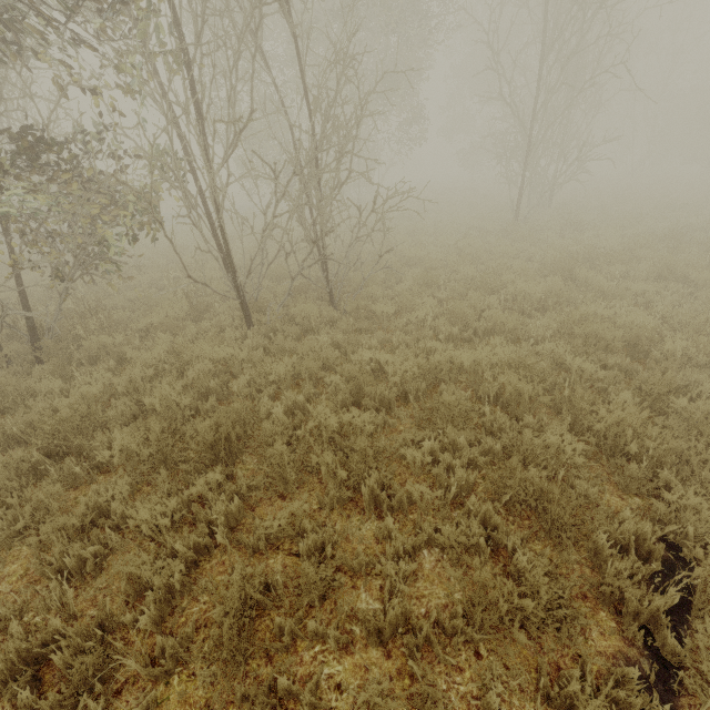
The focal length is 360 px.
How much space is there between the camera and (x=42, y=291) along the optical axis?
10.3m

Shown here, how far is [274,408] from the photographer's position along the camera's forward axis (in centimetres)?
483

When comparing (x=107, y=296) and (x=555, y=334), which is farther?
(x=107, y=296)

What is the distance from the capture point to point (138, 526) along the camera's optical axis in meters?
3.39

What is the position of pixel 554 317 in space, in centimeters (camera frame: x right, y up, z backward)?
(380, 71, -677)

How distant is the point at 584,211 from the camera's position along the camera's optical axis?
1661 centimetres

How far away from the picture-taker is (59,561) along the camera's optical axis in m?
3.17

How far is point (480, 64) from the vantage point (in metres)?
28.0

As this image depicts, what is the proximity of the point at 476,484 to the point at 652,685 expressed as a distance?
6.05ft

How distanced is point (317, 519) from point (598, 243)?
12.2 meters

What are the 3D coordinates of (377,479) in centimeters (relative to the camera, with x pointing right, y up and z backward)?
(23, -129, -367)

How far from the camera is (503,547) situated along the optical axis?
3.28 metres

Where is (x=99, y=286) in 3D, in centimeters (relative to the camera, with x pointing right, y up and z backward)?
(-736, 196, -1022)

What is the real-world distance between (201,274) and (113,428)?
6.45m

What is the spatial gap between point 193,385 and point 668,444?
20.3 ft

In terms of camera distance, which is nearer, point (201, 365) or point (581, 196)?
point (201, 365)

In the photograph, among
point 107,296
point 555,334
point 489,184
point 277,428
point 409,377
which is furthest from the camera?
point 489,184

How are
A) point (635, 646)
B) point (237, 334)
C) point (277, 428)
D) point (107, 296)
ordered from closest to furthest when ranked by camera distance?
point (635, 646), point (277, 428), point (237, 334), point (107, 296)

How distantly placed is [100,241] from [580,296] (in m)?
9.91

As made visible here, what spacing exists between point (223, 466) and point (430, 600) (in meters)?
2.47

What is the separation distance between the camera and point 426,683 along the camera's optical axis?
2.47m

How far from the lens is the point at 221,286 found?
9.30 m

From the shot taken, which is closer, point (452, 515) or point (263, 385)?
point (452, 515)
